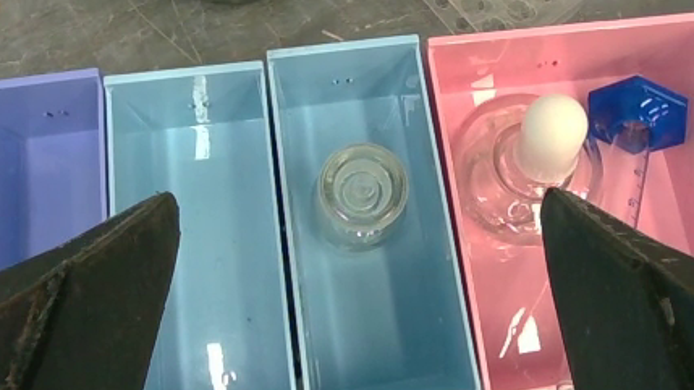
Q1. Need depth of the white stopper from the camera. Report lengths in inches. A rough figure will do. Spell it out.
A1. Ten inches.

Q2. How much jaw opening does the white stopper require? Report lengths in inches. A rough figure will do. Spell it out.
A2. One inch.

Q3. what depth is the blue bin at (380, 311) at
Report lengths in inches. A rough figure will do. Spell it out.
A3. Thirteen inches.

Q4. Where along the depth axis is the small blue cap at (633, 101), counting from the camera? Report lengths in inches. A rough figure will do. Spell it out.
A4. Thirteen inches.

